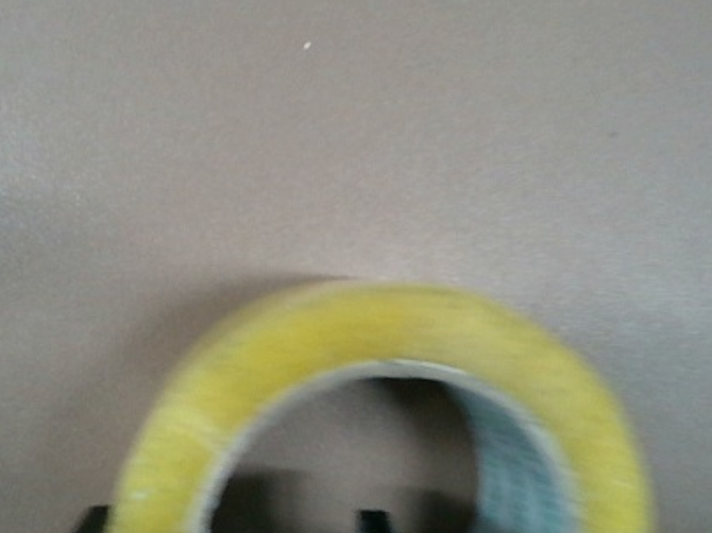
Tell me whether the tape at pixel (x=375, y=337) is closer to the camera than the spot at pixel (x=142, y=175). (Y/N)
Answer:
Y.
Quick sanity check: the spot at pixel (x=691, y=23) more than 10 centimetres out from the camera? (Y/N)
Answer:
Y.
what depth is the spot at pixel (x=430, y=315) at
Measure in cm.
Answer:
Roughly 13.1 centimetres.
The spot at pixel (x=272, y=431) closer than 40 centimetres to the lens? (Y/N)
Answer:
Y.
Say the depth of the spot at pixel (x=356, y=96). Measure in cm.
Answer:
Roughly 17.4 centimetres.
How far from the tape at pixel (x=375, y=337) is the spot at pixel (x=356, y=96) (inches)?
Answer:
Roughly 2.8 inches.
